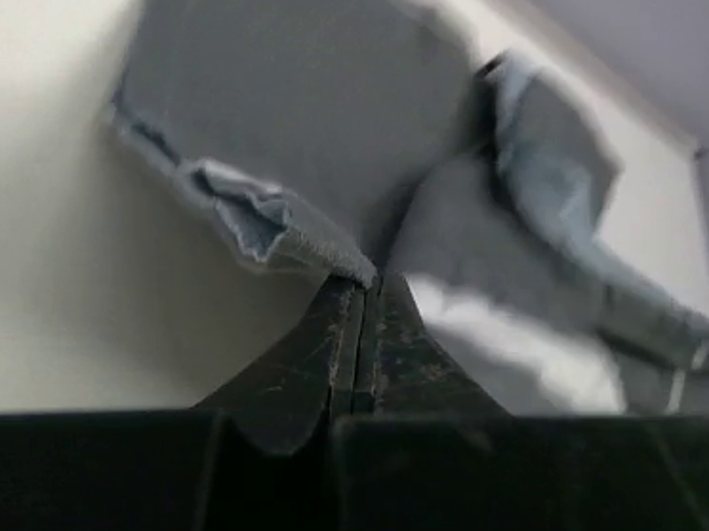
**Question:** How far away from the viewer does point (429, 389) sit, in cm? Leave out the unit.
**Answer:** 8.8

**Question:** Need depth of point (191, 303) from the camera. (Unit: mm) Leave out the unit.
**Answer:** 325

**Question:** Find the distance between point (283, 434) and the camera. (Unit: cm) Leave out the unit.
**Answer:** 7.4

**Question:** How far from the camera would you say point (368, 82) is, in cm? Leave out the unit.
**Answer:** 42.5

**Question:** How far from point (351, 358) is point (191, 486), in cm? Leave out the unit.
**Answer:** 6.3

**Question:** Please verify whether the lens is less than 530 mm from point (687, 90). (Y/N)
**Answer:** N

